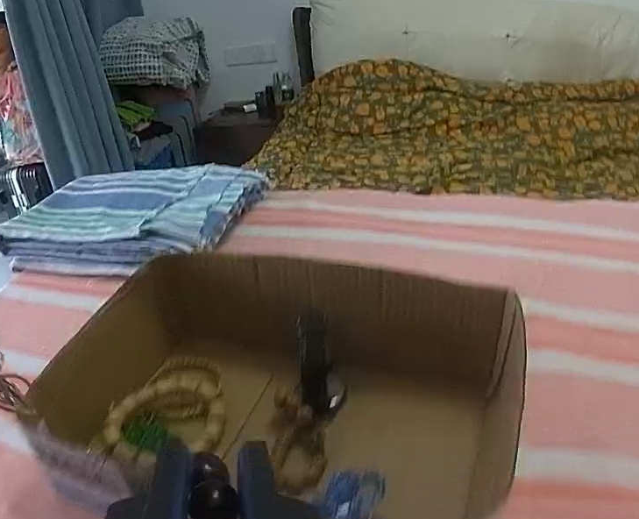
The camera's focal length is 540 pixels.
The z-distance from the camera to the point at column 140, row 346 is 1.4 ft.
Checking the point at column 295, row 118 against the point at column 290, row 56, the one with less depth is the point at column 295, row 118.
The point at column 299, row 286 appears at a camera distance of 1.3 ft.
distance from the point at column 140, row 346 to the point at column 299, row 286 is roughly 0.5 ft
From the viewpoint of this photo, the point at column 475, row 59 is 6.9 ft away.
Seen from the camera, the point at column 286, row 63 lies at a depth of 8.2 ft.
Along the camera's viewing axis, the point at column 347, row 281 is 1.3 ft out.
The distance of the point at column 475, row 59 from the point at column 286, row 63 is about 3.0 ft.
